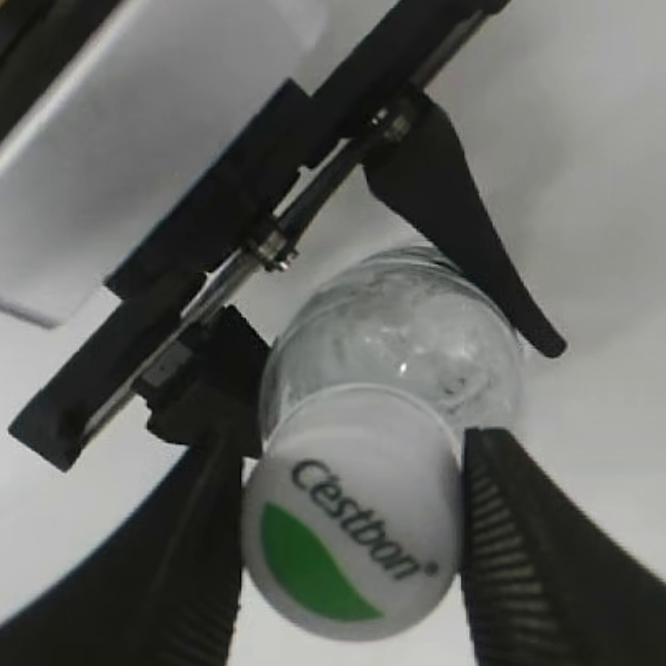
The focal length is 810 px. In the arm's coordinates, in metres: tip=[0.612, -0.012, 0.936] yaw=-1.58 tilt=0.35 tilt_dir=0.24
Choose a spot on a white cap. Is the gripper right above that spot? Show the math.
White cap: at (351, 534)
Spot straight below the gripper: (354, 492)
Offset right in the picture: about -0.001 m
Offset up in the picture: about -0.005 m
Picture right, in the arm's axes = (cos(yaw), sin(yaw)) = (cos(-1.58), sin(-1.58)) = (-0.009, -1.000)
Picture up, in the arm's axes = (-sin(yaw), cos(yaw)) = (1.000, -0.009)
Move = offset right * picture right + offset up * picture up = -0.001 * (-0.009, -1.000) + (-0.005) * (1.000, -0.009) = (-0.005, 0.001) m
Target = tip + move = (0.612, -0.012) + (-0.005, 0.001) = (0.607, -0.011) m
Length of the move = sqrt((-0.005)^2 + 0.001^2) = 0.005 m
Lined up (within 0.02 m)? 0.005 < 0.02, so yes
